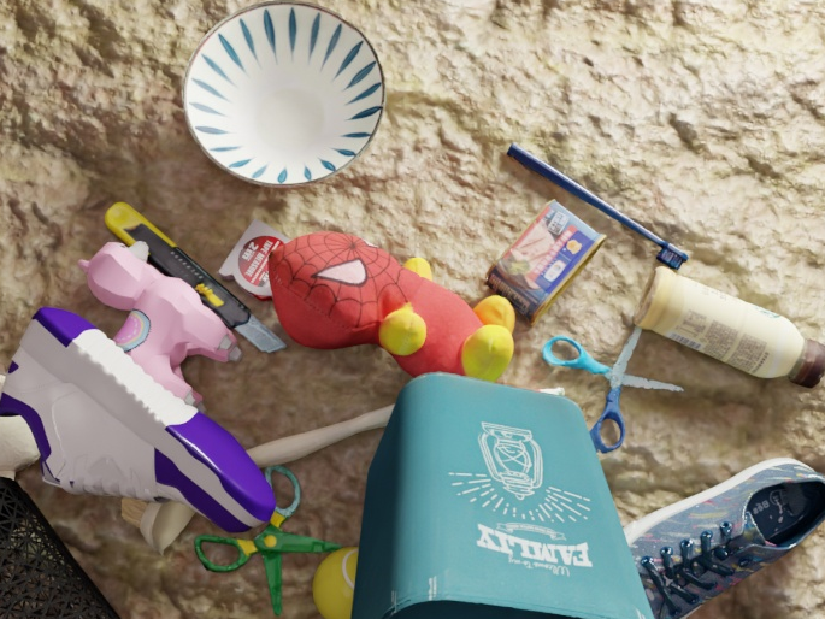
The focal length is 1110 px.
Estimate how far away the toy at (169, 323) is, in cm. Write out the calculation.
Opposite edges: (105, 244), (230, 361)
True size across the view ≈ 14.7 cm
Apparent size = √((230 − 105)² + (361 − 244)²) = 171 px
Distance = focal length × true size ÷ apparent size = 1110 × 14.7 ÷ 171 = 95.4 cm
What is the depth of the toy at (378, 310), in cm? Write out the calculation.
Opposite edges: (268, 273), (513, 342)
True size across the view ≈ 21.3 cm
Apparent size = √((513 − 268)² + (342 − 273)²) = 255 px
Distance = focal length × true size ÷ apparent size = 1110 × 21.3 ÷ 255 = 92.7 cm
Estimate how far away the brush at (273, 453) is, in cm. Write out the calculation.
Opposite edges: (121, 516), (393, 408)
True size across the view ≈ 24.2 cm
Apparent size = √((393 − 121)² + (516 − 408)²) = 293 px
Distance = focal length × true size ÷ apparent size = 1110 × 24.2 ÷ 293 = 91.7 cm
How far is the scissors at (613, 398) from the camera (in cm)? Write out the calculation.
Opposite edges: (553, 336), (618, 448)
True size across the view ≈ 11.3 cm
Apparent size = √((618 − 553)² + (448 − 336)²) = 129 px
Distance = focal length × true size ÷ apparent size = 1110 × 11.3 ÷ 129 = 97.2 cm
